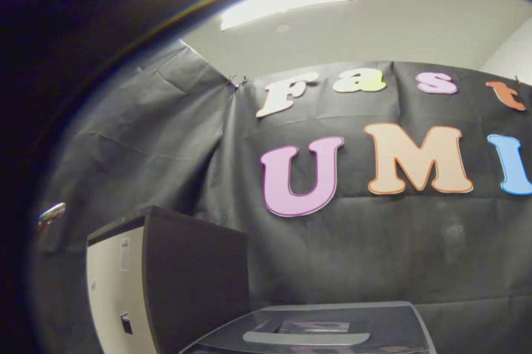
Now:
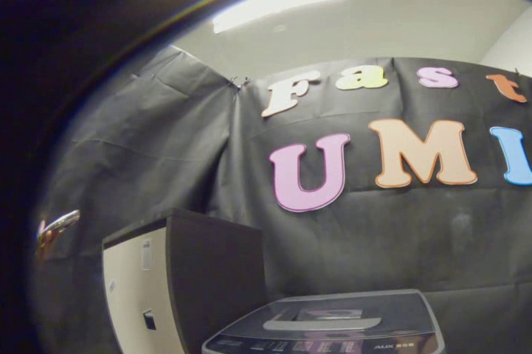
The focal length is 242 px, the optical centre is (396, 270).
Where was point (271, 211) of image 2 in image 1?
[260, 214]
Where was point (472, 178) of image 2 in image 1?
[468, 186]
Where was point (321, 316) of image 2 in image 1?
[307, 327]
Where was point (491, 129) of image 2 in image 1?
[489, 137]
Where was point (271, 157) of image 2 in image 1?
[263, 159]
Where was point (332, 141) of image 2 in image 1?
[325, 144]
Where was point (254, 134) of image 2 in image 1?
[247, 135]
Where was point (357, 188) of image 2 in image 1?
[349, 194]
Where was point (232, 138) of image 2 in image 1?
[225, 137]
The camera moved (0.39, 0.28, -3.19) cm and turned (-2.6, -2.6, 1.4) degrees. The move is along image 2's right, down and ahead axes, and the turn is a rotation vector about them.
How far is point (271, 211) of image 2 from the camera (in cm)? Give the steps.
Same point in image 1: (260, 214)
Lens distortion: too large to triangulate
Estimated depth ≈ 73.4 cm
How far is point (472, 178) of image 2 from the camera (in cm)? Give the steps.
Same point in image 1: (468, 186)
Lens distortion: too large to triangulate
Estimated depth ≈ 69.2 cm
